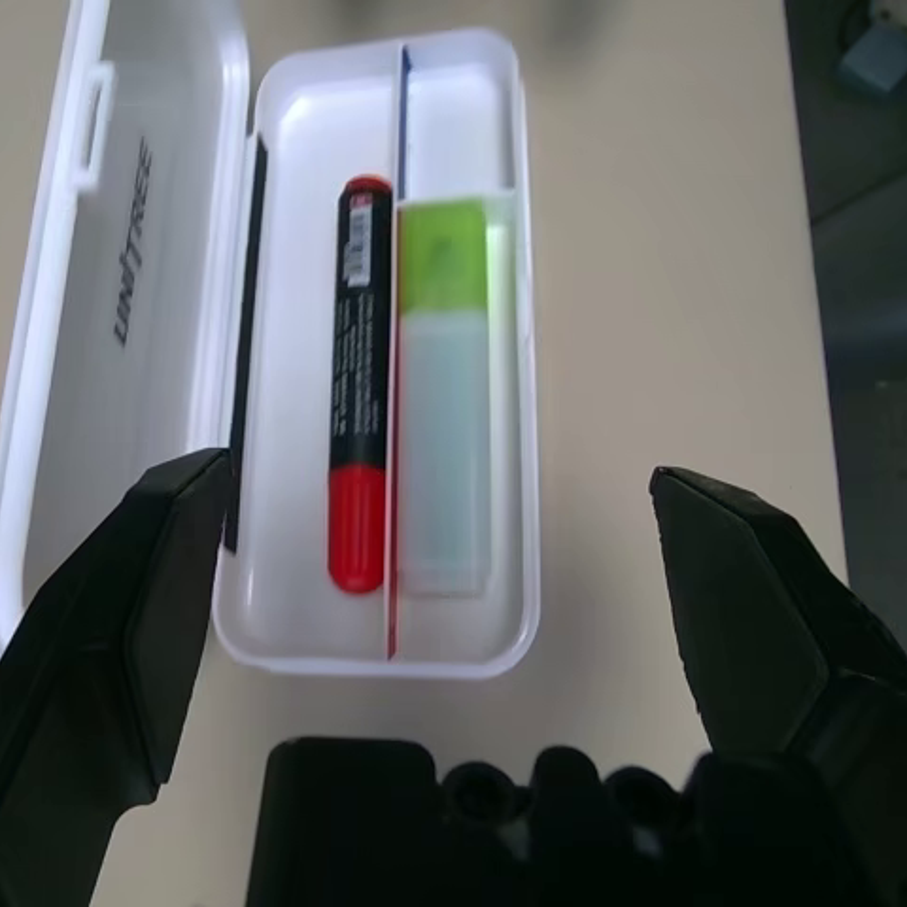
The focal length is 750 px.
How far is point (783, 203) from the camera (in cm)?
21.7
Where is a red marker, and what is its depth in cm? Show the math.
Location: (356, 376)
Endpoints: (355, 594), (364, 178)
Apparent span = sqrt((364 - 355)^2 + (594 - 178)^2) = 416 px
True span ≈ 12.6 cm
Distance from the camera = focal length * true span / apparent span = 750 * 12.6 / 416 = 22.7 cm
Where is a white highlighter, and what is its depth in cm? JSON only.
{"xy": [448, 454], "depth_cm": 21.1}
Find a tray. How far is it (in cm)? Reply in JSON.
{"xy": [465, 114], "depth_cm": 24.5}
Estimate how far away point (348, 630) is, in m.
0.205
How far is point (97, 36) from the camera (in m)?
0.152
